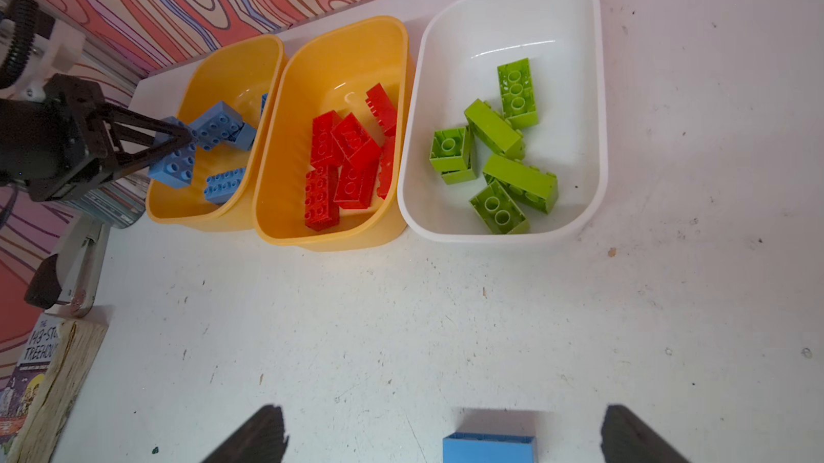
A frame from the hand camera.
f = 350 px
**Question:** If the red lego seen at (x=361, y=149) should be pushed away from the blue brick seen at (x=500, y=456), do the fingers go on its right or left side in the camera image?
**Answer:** right

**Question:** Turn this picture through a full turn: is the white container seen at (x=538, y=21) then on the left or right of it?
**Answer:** right

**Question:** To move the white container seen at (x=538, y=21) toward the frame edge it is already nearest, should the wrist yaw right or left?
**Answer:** left

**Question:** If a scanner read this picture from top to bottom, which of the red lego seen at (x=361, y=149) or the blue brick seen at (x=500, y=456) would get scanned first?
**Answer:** the red lego

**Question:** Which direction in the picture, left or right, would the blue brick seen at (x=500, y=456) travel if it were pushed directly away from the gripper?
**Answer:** right

